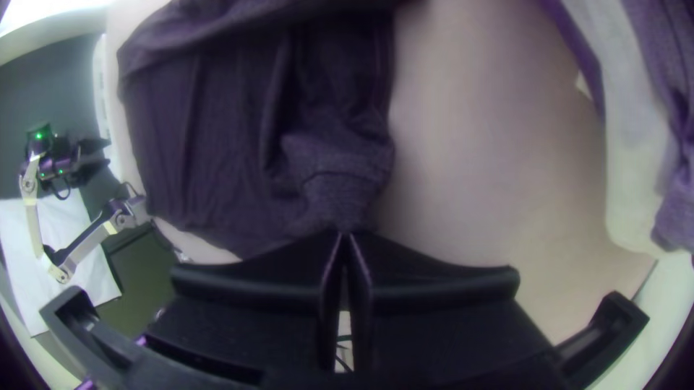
Between point x=228, y=230 and point x=500, y=22, how far is it (mm)? No need to be exact.
about 359 millimetres
Which one is closer to the lens, point x=220, y=146 or point x=500, y=22, in this image?
point x=500, y=22
How far does point x=228, y=230 lie from the point of view of this shot (mm)? No need to be exact.
about 301 millimetres
